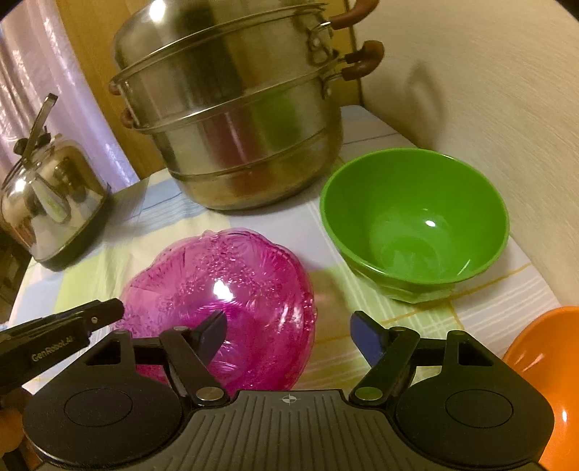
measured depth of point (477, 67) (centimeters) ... 17.9
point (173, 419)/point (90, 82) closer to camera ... point (173, 419)
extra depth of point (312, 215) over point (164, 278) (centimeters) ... 6.1
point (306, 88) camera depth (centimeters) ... 23.5
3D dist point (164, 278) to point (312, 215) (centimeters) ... 17.6
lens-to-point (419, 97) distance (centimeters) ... 31.0
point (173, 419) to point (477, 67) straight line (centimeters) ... 34.6
